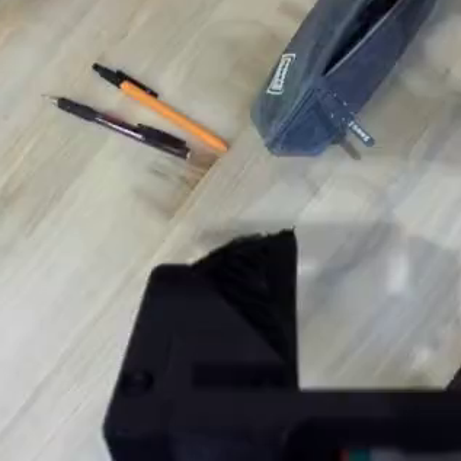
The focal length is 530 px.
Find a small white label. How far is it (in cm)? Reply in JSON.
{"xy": [288, 58], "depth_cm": 44.0}
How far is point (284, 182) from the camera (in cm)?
48.5
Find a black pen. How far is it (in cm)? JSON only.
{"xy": [154, 138], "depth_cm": 48.1}
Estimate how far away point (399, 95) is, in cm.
49.7
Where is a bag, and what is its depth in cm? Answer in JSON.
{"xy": [362, 23], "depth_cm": 43.8}
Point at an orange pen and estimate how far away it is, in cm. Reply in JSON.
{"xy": [135, 90], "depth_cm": 48.3}
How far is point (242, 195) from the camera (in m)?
0.483
